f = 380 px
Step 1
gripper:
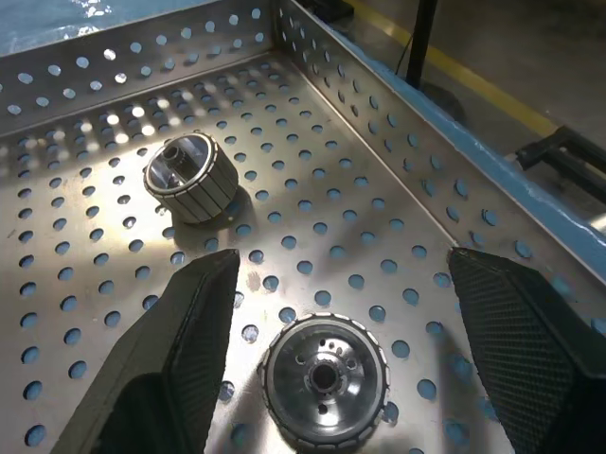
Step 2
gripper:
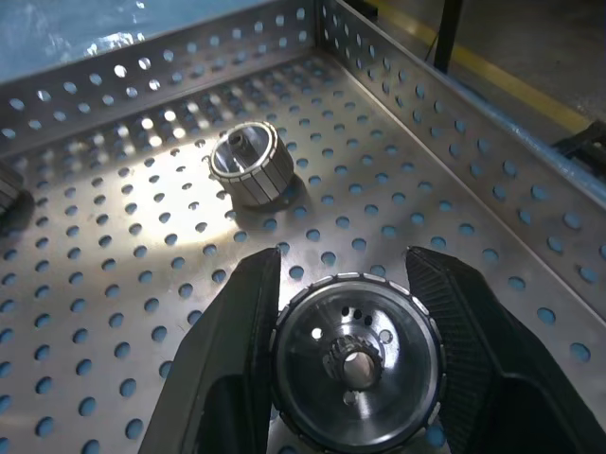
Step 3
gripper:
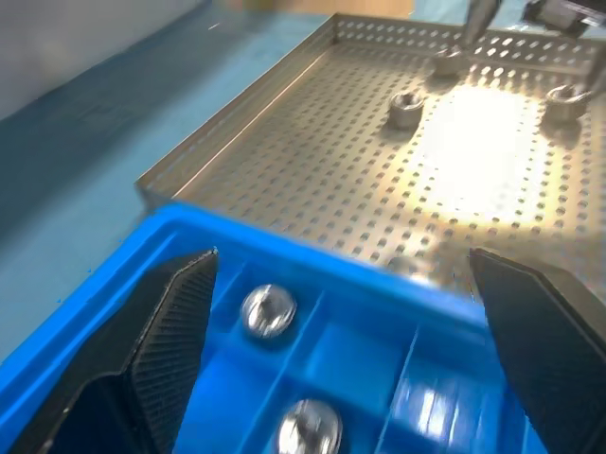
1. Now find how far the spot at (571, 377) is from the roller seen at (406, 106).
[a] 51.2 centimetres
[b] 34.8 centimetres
b
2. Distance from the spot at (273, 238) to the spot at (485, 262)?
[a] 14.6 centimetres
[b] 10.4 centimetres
a
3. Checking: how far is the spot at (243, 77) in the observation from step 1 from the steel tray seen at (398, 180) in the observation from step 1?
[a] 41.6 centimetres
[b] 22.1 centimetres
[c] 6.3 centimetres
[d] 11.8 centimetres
d
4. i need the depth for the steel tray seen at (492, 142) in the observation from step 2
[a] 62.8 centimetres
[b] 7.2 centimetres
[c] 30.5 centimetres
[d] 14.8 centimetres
d
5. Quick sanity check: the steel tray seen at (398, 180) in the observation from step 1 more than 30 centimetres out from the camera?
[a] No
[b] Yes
a
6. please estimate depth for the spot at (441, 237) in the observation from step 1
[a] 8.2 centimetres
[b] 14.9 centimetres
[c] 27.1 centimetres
b
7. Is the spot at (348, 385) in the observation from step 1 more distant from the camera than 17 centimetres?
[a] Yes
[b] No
b
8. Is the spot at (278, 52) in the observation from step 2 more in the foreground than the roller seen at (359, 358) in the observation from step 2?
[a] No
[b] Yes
a
